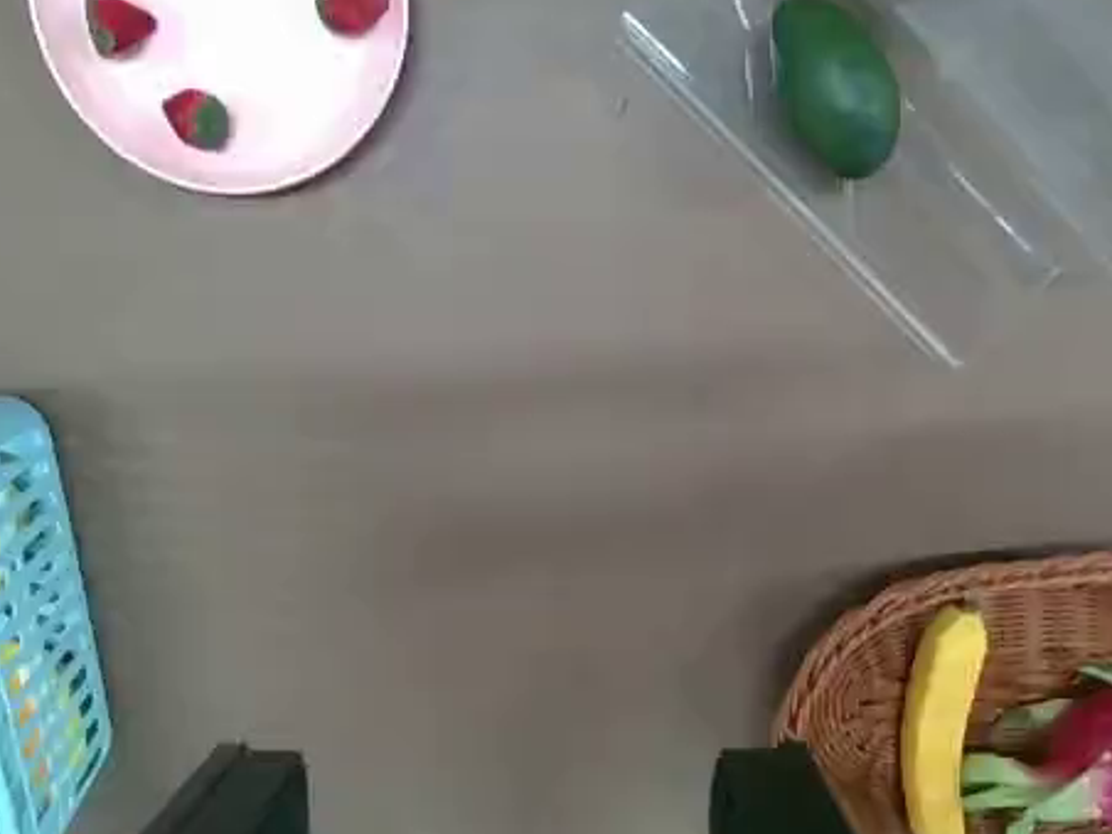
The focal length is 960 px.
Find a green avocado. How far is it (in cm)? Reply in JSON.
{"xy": [835, 82], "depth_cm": 47.1}
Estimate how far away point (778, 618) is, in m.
0.646
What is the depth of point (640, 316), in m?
0.583
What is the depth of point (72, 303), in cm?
56.1
